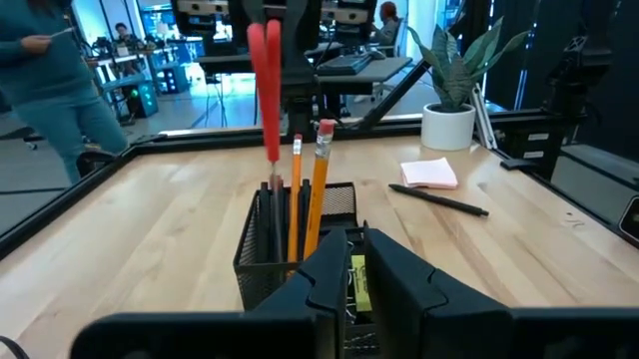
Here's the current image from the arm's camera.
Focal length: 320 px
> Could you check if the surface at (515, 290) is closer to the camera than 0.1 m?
no
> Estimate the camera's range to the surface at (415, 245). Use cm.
about 36.7 cm
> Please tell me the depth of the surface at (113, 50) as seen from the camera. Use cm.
about 409.9 cm
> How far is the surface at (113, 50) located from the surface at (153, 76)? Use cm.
about 54.2 cm
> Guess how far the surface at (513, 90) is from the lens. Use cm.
about 321.8 cm
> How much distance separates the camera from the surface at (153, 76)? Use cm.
about 449.2 cm
